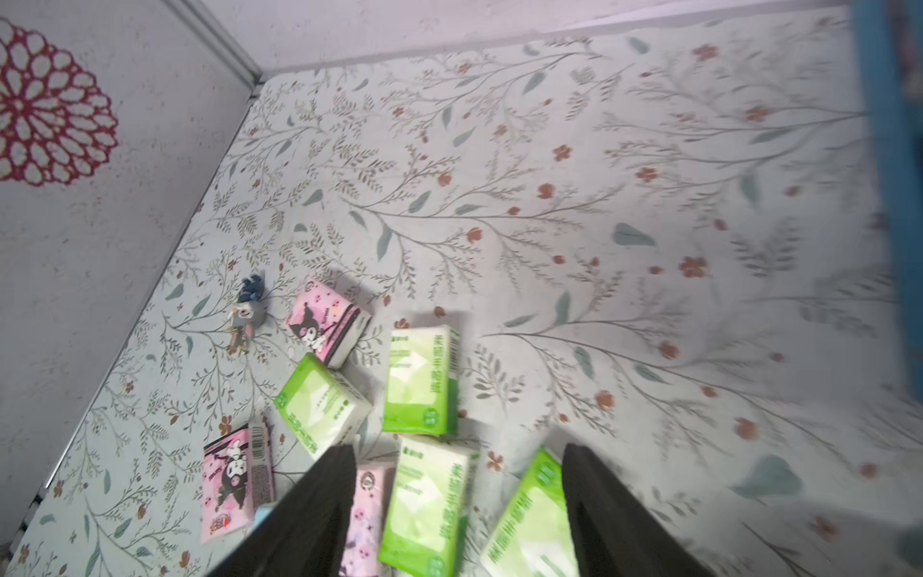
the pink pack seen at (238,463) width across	0.056 m
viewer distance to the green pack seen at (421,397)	0.239 m
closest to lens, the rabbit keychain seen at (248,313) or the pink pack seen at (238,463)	the pink pack
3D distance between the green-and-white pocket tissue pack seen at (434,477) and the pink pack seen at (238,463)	0.180 m
